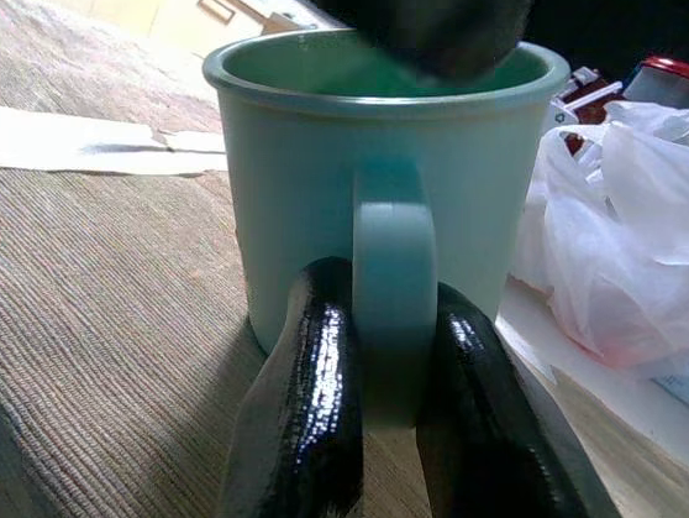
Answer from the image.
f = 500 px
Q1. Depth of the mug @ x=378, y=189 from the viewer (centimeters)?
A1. It's 8.4 centimeters away.

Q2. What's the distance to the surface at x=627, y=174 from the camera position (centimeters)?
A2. It's roughly 24.7 centimeters from the lens.

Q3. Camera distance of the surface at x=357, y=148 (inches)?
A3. About 3.5 inches from the camera.

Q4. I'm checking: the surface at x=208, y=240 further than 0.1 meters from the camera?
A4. Yes

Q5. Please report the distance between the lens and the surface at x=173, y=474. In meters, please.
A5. 0.095 meters from the camera.

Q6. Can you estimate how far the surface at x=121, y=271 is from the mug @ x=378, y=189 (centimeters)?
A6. 8.6 centimeters or so.

